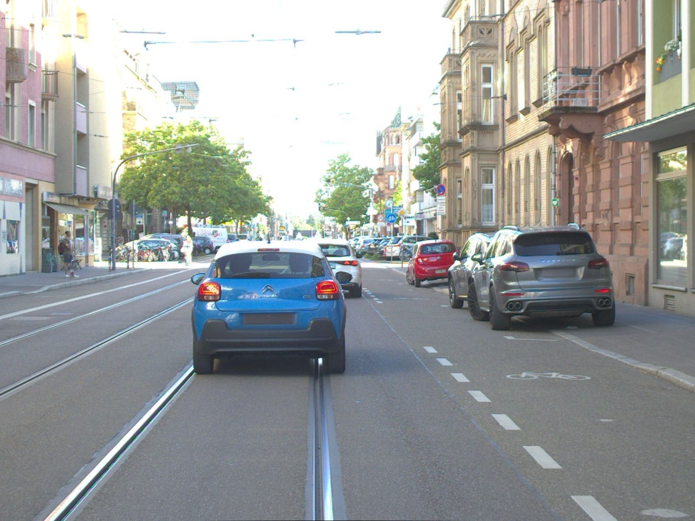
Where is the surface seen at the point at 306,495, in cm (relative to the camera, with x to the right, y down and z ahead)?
(-24, 139, 888)

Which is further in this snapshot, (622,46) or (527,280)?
(622,46)

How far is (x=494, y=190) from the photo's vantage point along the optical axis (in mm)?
54091

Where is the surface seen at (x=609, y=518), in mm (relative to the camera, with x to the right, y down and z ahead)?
(1444, 1410, 8229)

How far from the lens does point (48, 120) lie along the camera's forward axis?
59297 millimetres

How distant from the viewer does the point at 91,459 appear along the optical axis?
1022 centimetres

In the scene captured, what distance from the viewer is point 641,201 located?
32013 mm

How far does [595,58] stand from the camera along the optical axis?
1511 inches

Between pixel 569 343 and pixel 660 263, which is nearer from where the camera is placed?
pixel 569 343

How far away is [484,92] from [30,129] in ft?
56.3

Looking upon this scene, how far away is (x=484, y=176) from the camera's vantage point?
54029 mm

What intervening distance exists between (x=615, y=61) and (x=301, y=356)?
20.7 m

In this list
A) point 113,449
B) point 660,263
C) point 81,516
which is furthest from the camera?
point 660,263

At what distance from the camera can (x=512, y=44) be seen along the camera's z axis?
176 feet

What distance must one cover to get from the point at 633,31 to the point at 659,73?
3.77 meters

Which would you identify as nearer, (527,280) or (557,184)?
(527,280)

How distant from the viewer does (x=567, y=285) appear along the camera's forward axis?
23.6m

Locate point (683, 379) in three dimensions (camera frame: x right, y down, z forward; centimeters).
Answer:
(359, 126, 1596)

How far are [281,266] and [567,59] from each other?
27.0m

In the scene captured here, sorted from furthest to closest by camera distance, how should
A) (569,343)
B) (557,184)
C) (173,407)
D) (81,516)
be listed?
(557,184)
(569,343)
(173,407)
(81,516)

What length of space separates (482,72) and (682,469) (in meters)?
45.5

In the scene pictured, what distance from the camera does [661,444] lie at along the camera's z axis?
36.7 feet

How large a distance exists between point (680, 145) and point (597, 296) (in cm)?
588
